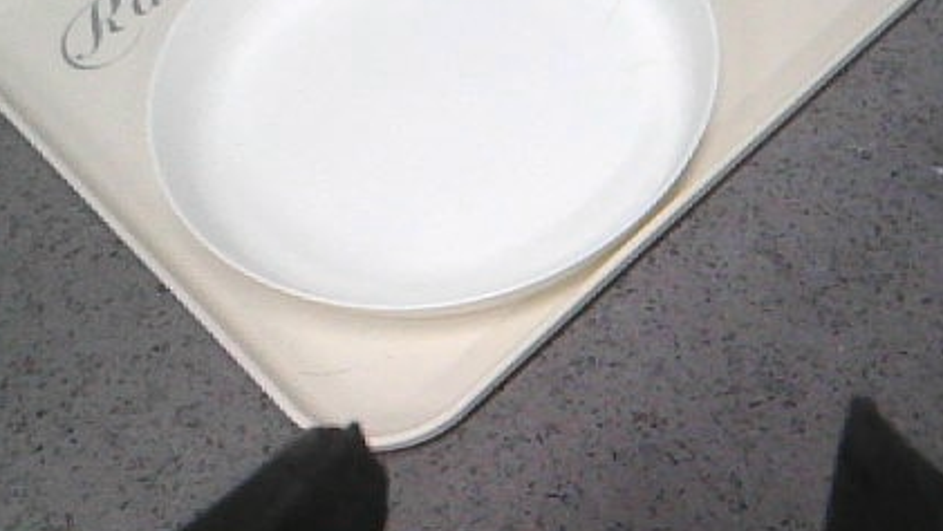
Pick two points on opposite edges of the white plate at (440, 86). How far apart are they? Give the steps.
True size: about 18.2 cm
Opposite edges: (155, 160), (713, 21)
Size in the image = sqrt((713 - 155)^2 + (160 - 21)^2) = 575 px
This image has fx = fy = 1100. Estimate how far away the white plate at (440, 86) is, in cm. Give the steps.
Distance = focal length * true size / size in the image = 1100 * 18.2 / 575 = 34.8 cm
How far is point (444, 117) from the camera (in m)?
0.364
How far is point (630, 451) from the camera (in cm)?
30.2
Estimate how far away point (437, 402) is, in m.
0.311
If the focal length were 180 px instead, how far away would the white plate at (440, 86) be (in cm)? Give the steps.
Distance = focal length * true size / size in the image = 180 * 18.2 / 575 = 5.7 cm
